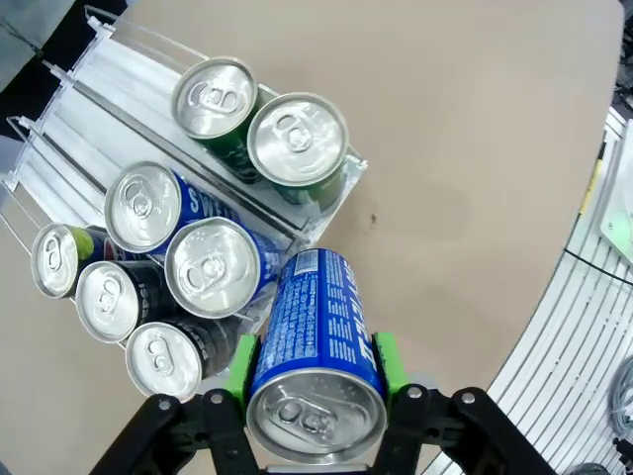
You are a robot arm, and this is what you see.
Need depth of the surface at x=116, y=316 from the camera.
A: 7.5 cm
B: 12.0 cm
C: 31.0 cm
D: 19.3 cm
D

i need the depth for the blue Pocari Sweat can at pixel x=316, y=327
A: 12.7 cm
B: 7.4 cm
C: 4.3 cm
A

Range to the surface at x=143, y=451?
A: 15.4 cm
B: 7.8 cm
B

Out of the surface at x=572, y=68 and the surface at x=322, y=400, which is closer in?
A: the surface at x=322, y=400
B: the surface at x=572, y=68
A

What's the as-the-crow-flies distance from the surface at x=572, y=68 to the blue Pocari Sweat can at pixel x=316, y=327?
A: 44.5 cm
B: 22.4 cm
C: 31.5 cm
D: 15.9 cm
A

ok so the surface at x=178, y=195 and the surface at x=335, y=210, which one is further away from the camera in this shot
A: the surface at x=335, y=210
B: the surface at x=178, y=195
A

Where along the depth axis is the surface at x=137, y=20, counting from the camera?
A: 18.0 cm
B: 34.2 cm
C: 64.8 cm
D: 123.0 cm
B

